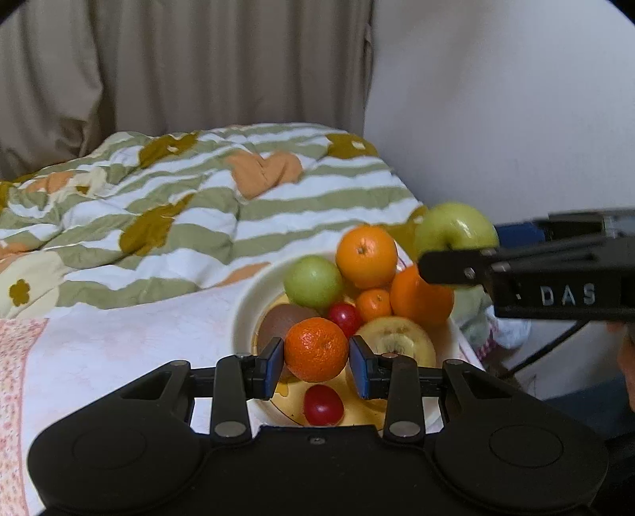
How much distance separates the camera from the mandarin at (316, 349), in cm? Digits only.
=> 14.2
Of the white cloth at (131, 345) and the cherry tomato at (322, 405), which is a longer way from the camera?
=> white cloth
Do you think the bowl at (243, 314) or the yellowish pear at (395, 337) is closer to the camera?
=> yellowish pear
Guess how far point (123, 258) is from the lens. In cm, please. Digits only.
=> 56.1
Estimate the depth separation of point (520, 73) relative to point (350, 257). In cm, please. Digits only.
=> 20.0
Tell me the distance between the camera and point (96, 291). In cm, please. Digits only.
=> 48.8
The mandarin at (316, 349) from the white cloth at (131, 345), distance, in cm? Digits only.
=> 20.8
